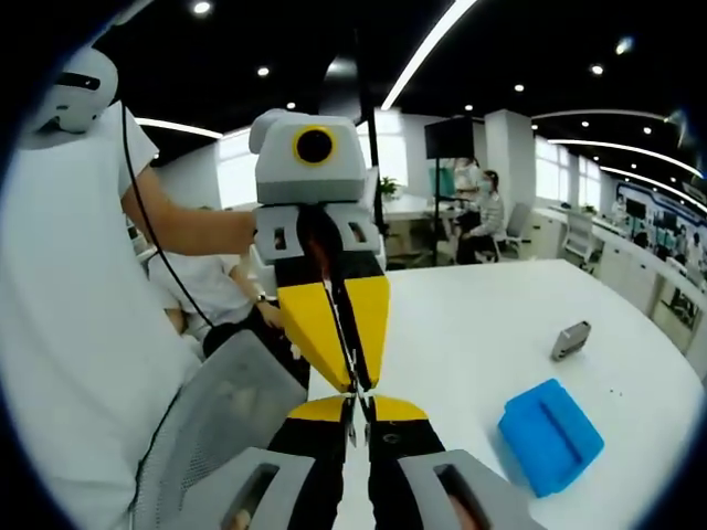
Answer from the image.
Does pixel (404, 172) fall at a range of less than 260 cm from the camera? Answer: No
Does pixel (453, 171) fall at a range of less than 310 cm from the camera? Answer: Yes
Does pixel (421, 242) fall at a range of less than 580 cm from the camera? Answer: Yes
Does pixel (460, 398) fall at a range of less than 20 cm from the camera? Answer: No
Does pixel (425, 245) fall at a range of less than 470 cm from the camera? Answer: Yes
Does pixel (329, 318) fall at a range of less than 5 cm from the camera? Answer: No
